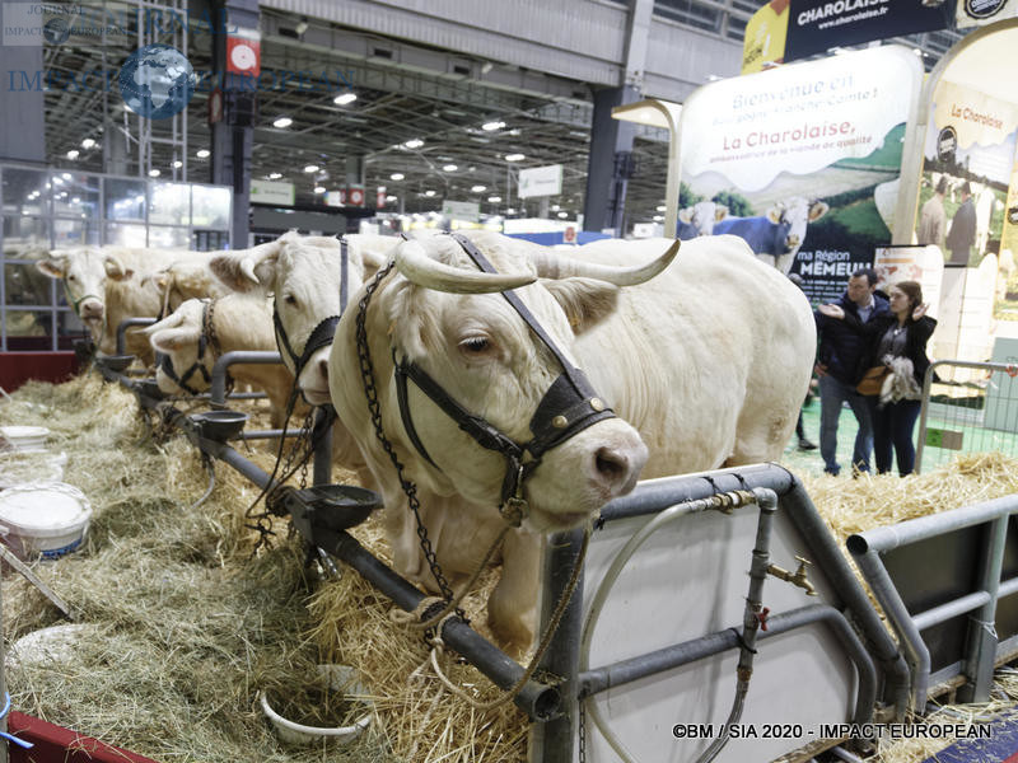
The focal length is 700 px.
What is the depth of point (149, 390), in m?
4.984
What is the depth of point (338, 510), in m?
2.403
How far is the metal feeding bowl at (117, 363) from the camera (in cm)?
614.5
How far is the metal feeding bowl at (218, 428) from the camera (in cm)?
348.6
